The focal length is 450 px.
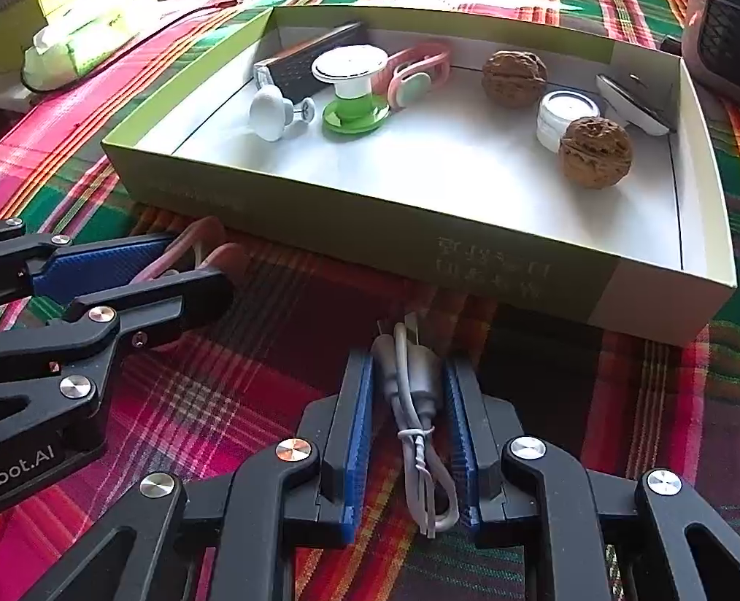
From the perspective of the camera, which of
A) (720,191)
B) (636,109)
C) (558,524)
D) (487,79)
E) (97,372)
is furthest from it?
(487,79)

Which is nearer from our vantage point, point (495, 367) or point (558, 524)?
point (558, 524)

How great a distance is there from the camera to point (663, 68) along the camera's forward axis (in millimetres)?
165

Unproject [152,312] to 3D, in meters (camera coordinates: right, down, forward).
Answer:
(-0.061, 0.005, 0.116)

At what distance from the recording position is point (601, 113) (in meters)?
0.188

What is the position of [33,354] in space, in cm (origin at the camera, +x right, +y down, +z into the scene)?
(-7.6, 1.4, 8.0)

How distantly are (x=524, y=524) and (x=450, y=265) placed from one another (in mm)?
83

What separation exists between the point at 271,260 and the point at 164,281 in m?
0.050

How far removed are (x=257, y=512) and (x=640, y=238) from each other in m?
0.154

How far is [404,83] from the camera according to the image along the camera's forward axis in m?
0.194

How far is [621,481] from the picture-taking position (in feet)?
0.234

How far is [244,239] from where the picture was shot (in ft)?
0.564

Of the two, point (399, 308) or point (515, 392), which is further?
point (399, 308)

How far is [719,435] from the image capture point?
0.340 ft

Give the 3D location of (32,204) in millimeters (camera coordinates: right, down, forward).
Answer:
(-210, -51, 215)

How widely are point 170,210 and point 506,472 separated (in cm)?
17.1

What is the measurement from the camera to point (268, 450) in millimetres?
83

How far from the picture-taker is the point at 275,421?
0.130 metres

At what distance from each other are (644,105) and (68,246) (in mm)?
240

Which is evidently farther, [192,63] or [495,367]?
[192,63]

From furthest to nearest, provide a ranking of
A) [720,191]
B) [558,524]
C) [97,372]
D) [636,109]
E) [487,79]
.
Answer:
[487,79], [636,109], [720,191], [97,372], [558,524]

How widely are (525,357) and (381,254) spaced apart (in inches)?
2.21

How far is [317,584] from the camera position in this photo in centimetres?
10.3
